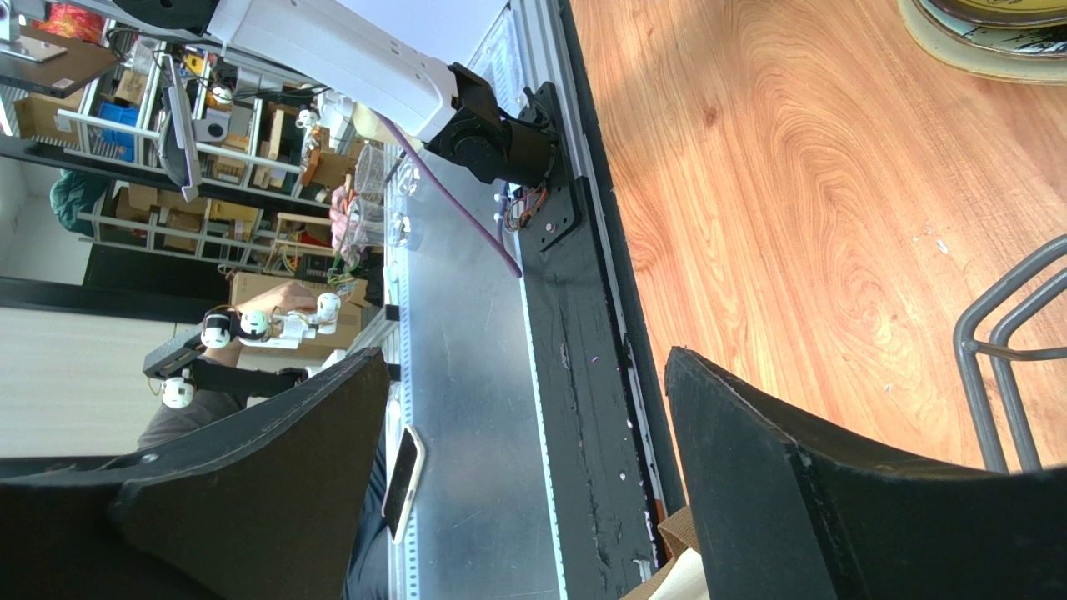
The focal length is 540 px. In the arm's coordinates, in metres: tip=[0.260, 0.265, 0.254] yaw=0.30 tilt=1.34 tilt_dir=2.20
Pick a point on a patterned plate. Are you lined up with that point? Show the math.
Patterned plate: pixel (1039, 42)
Where the gripper would land, going straight down: (896, 405)
Error right in the picture: about 0.095 m
Error up in the picture: about 0.144 m
Picture right, in the arm's axes = (cos(yaw), sin(yaw)) = (cos(0.30), sin(0.30)) = (0.955, 0.296)
Picture up, in the arm's axes = (-sin(yaw), cos(yaw)) = (-0.296, 0.955)
Move = error right * picture right + error up * picture up = 0.095 * (0.955, 0.296) + 0.144 * (-0.296, 0.955) = (0.048, 0.166) m
Goal = tip + move = (0.260, 0.265) + (0.048, 0.166) = (0.308, 0.431) m
Distance to move = sqrt(0.048^2 + 0.166^2) = 0.173 m
Lined up (within 0.02 m)? 0.173 >= 0.02, so no
